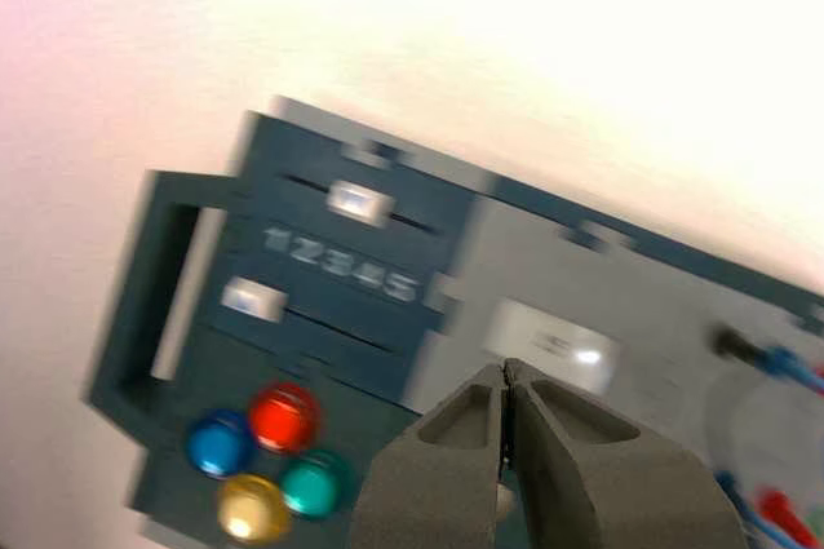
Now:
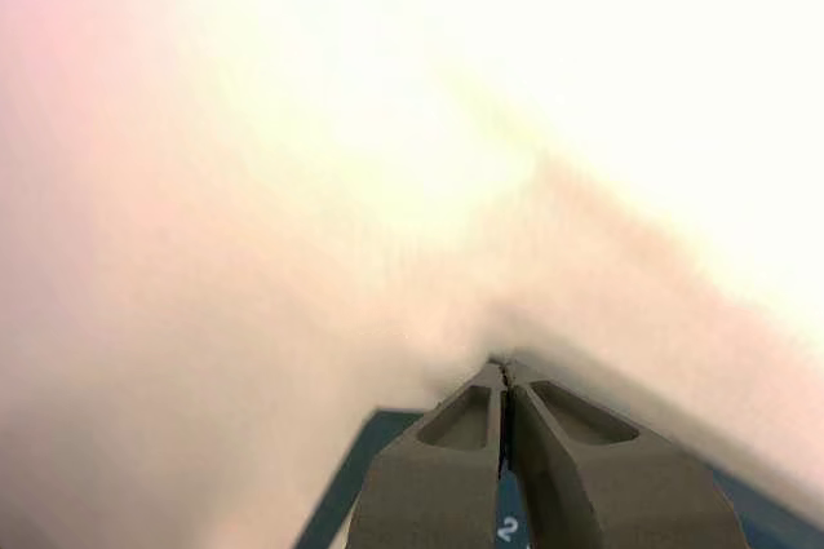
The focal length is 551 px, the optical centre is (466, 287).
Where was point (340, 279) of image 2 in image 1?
[162, 103]
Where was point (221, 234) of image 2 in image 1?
[38, 83]
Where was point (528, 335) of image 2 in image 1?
[353, 118]
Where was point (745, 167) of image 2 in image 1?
out of view
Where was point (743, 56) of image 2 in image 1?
out of view
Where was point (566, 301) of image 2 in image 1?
[383, 75]
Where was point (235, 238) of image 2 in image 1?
[53, 84]
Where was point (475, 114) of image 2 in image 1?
out of view
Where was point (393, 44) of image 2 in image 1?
out of view
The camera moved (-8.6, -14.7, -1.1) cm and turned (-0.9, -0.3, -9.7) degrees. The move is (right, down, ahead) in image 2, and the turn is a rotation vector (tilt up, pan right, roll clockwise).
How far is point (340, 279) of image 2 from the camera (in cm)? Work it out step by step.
Same point in image 1: (162, 103)
Lens distortion: small
Corrected for the turn = (162, 103) rotated by (0.9, 0.3, 9.7) degrees = (200, 45)
Shift in y = 45 - 279 = -234 px
Pixels from centre = 45 - 287 = -242 px
Depth = (focal length * move down - pixels from centre * move ahead) / shift = (551 * (-14.7) - (-242) * (-1.1)) / (-234) = (-8099.7 - 266.2) / (-234) = -8365.9 / (-234) = 35.8 cm
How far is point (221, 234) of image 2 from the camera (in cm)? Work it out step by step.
Same point in image 1: (38, 83)
Lens distortion: small
Corrected for the turn = (38, 83) rotated by (0.9, 0.3, 9.7) degrees = (81, 5)
Shift in y = 5 - 234 = -229 px
Pixels from centre = 5 - 287 = -282 px
Depth = (focal length * move down - pixels from centre * move ahead) / shift = (551 * (-14.7) - (-282) * (-1.1)) / (-229) = (-8099.7 - 310.2) / (-229) = -8409.9 / (-229) = 36.7 cm
